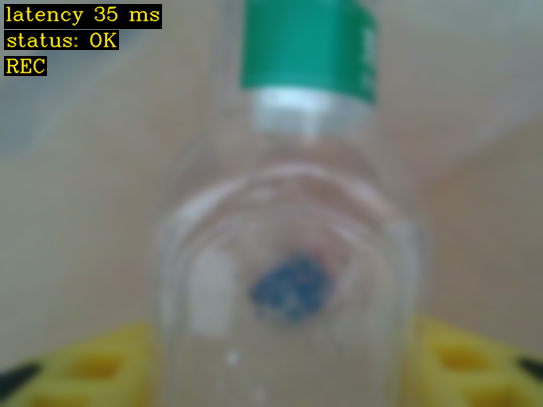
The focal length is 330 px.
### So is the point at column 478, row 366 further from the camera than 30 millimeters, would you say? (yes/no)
yes

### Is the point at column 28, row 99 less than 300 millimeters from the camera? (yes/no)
yes

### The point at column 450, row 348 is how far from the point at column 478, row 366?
7 millimeters

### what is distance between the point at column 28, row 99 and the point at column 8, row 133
17 millimeters

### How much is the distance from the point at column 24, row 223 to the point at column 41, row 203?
12 millimeters

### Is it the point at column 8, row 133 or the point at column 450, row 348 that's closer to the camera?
the point at column 450, row 348

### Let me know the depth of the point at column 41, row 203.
164 millimeters

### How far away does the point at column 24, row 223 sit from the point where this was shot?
159 millimeters

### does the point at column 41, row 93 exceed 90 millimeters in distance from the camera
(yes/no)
yes

